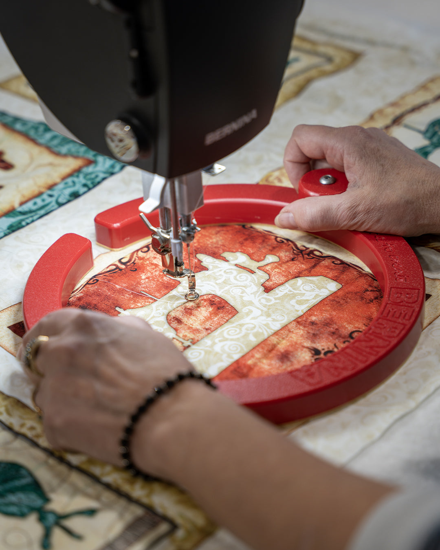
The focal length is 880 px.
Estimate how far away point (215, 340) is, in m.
0.513
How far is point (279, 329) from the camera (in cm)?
52.0
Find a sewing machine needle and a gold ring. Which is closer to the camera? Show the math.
Sewing machine needle: pixel (191, 280), depth ≈ 53.2 cm
Gold ring: pixel (33, 353), depth ≈ 45.6 cm
Depths: 45.6 < 53.2
Closer to the camera: gold ring
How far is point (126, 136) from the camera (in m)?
0.436
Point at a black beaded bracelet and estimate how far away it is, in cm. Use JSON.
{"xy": [142, 411], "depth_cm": 41.8}
